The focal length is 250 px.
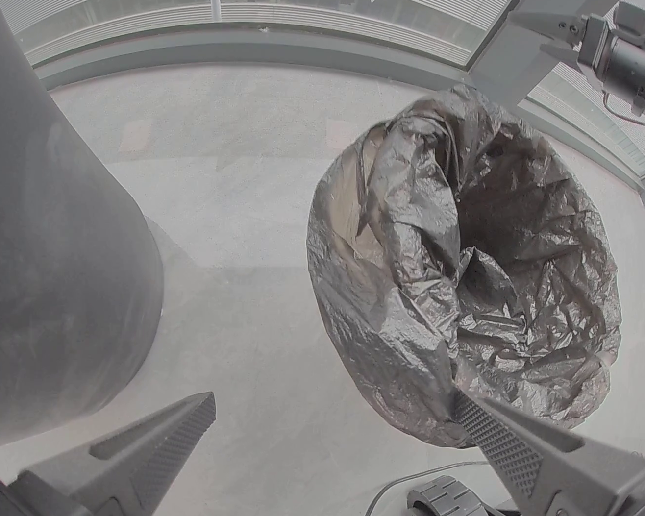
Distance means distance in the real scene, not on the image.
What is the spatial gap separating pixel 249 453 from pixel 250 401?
0.07m

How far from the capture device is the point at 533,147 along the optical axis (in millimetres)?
166

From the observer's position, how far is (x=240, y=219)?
1.165 ft

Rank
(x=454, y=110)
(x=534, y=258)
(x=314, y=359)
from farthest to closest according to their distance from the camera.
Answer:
(x=314, y=359) > (x=534, y=258) > (x=454, y=110)

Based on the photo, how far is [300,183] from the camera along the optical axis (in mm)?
390

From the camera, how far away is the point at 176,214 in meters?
0.34

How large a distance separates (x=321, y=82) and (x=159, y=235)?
428 mm

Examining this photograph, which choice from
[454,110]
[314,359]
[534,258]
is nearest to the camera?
[454,110]

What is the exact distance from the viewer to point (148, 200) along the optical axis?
13.20 inches

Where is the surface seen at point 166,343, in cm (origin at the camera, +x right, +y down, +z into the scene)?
(-20.1, 10.7, 28.7)

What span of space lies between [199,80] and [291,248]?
40.4cm

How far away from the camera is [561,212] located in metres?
0.18

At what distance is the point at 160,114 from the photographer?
385 mm

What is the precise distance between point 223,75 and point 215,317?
46.6 cm

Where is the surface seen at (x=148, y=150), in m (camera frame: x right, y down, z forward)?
(-0.290, -0.182, 0.360)

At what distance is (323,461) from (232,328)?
21.5 cm

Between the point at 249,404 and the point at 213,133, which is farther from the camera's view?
the point at 213,133

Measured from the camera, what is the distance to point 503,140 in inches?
6.64

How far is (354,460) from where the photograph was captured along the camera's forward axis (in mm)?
284

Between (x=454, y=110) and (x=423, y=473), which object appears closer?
(x=454, y=110)

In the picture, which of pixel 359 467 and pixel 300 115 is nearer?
pixel 359 467

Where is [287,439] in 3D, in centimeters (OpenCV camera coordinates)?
(-4.6, 23.2, 28.0)

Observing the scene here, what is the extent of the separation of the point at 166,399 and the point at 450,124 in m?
0.41
